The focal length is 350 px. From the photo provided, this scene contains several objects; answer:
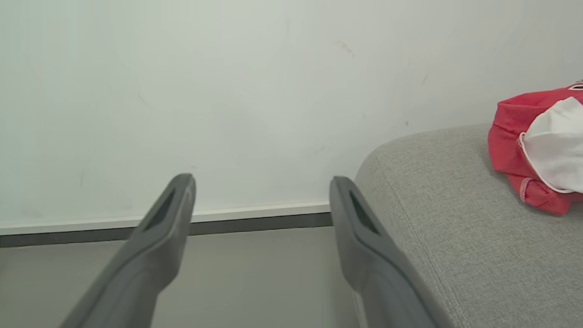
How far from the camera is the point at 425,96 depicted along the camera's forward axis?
719 millimetres

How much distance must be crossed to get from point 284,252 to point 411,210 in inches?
18.82

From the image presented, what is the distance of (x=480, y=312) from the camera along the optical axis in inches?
10.03

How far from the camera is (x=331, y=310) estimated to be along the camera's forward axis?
65.1 centimetres

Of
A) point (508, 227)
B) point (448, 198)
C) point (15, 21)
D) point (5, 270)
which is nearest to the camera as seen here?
point (508, 227)

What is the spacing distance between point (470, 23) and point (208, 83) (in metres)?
0.516

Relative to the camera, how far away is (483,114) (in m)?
0.736

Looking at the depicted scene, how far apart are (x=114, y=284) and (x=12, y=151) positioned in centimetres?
92.8

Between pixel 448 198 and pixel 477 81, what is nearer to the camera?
pixel 448 198

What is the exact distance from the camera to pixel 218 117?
2.392 ft

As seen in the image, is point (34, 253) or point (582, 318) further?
point (34, 253)

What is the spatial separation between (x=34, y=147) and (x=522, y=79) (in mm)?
1074

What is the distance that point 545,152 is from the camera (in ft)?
1.010

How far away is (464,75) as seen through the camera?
27.53 inches

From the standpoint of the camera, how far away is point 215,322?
2.115ft

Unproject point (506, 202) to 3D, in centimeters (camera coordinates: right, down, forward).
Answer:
(19.9, 3.6, 32.7)

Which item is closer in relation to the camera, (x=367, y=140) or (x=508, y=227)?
(x=508, y=227)

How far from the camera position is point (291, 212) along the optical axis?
0.832m

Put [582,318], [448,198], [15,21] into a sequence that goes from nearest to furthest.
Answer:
[582,318] → [448,198] → [15,21]

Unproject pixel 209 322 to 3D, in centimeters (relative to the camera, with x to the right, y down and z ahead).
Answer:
(-15.8, 30.5, 64.6)

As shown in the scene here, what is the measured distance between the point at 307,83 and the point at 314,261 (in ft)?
1.270

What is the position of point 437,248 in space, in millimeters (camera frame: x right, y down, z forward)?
(132, 76, 317)

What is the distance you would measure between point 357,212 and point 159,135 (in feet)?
2.387
